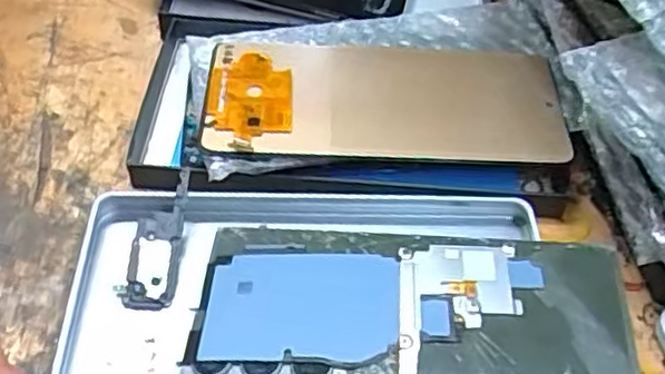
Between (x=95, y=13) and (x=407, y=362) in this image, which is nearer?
(x=407, y=362)

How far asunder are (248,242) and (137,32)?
0.512 ft

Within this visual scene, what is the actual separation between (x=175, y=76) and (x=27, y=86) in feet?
0.236

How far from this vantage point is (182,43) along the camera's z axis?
1.239 ft

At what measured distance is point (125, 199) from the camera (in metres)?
0.303

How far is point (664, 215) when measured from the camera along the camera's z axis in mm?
266

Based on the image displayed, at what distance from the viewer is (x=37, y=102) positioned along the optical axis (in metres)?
0.356

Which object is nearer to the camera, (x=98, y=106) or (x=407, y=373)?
(x=407, y=373)

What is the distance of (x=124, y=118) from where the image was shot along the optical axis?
1.148 ft

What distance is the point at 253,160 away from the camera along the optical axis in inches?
11.96

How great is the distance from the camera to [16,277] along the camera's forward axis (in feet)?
0.950

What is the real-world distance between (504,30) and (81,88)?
211 millimetres

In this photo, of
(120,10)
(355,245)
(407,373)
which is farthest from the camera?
(120,10)

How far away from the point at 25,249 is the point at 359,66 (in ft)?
0.545

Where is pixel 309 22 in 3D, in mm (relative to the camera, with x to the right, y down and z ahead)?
(-12, -83, 370)

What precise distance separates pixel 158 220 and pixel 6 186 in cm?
7.8

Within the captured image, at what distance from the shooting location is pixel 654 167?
0.242 m

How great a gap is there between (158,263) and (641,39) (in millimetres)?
202

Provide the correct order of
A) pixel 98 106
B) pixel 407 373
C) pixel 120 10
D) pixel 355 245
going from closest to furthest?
pixel 407 373 → pixel 355 245 → pixel 98 106 → pixel 120 10

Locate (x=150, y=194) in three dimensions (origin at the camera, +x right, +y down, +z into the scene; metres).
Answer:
(-0.075, 0.003, 0.302)

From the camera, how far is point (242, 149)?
306 mm

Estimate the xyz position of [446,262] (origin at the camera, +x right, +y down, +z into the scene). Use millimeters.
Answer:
(45, 30, 286)

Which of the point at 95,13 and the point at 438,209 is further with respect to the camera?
the point at 95,13
